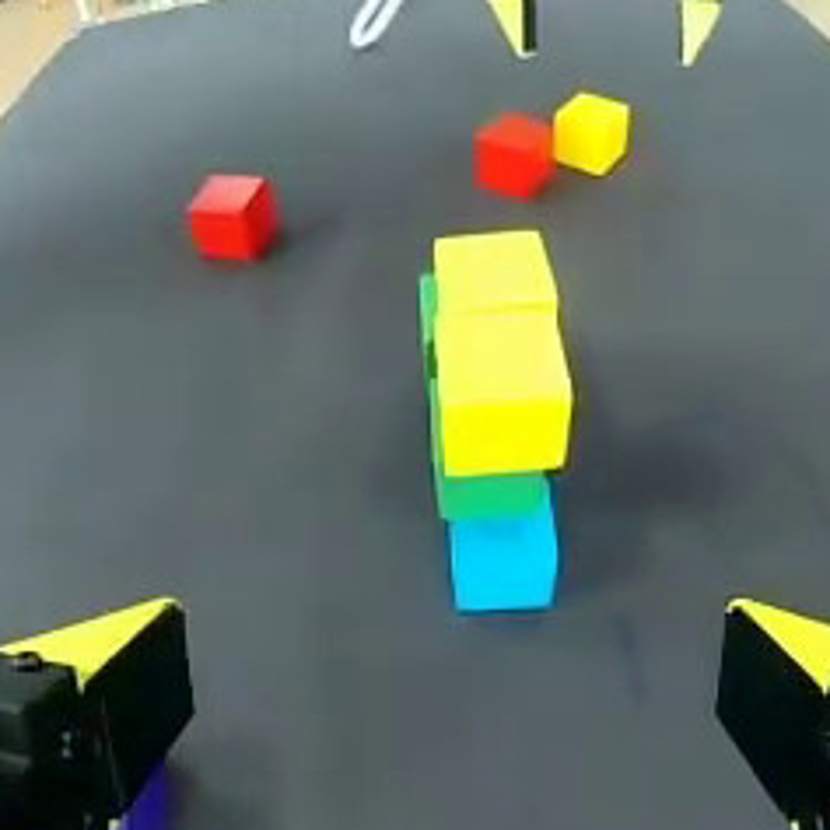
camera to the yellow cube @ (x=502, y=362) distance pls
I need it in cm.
17.4
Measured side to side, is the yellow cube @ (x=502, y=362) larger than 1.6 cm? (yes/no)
yes
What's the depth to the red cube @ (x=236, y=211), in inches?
12.7
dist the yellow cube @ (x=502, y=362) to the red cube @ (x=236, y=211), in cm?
20.0
